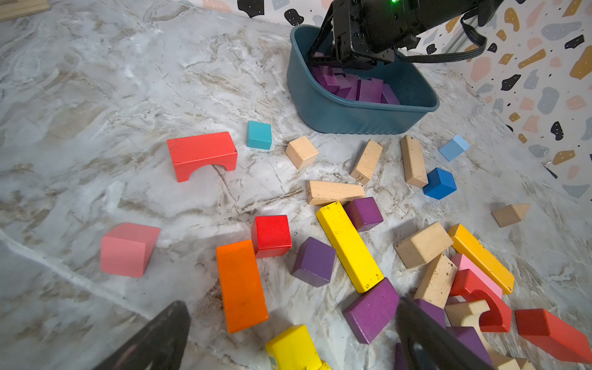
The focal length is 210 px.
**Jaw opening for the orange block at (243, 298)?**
about 2.8 centimetres

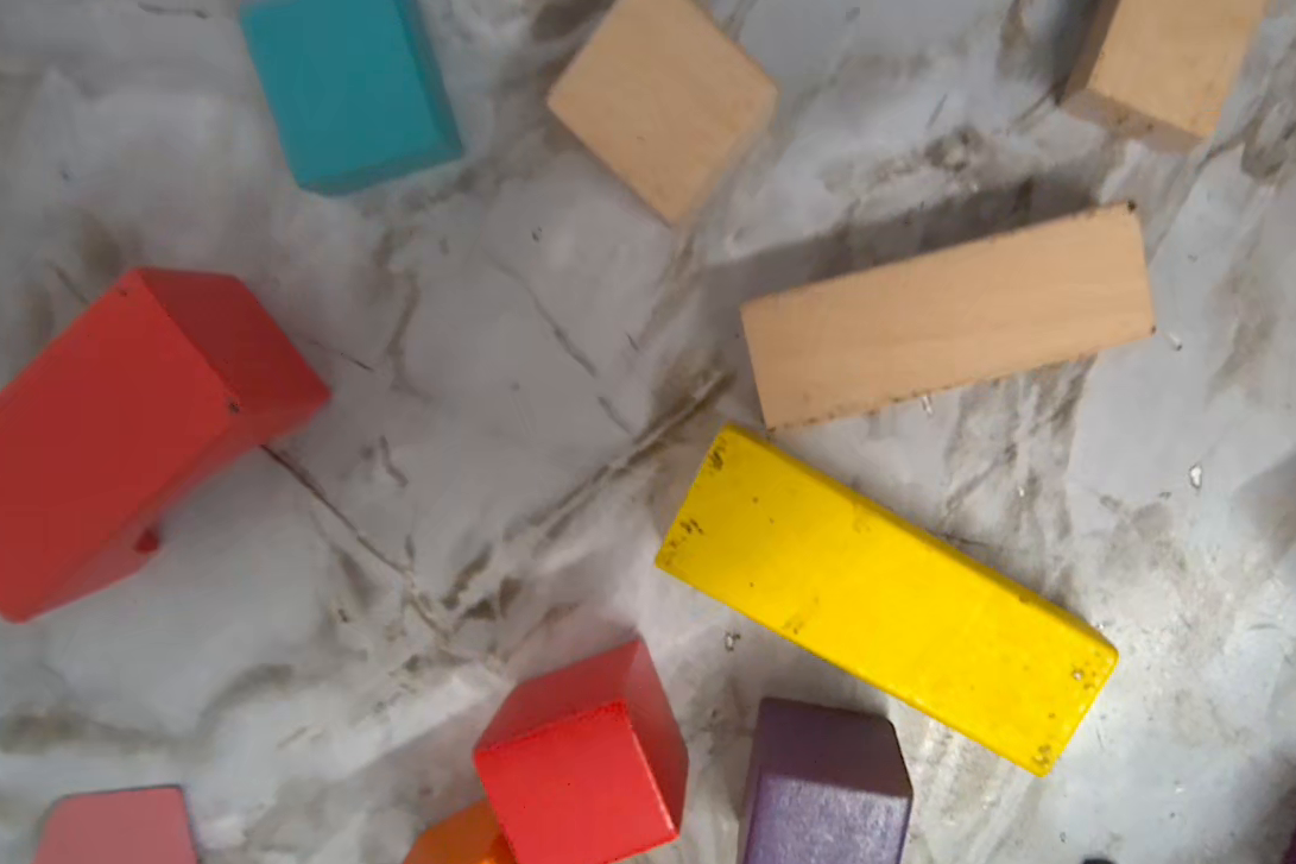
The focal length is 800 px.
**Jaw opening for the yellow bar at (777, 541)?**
about 2.9 centimetres

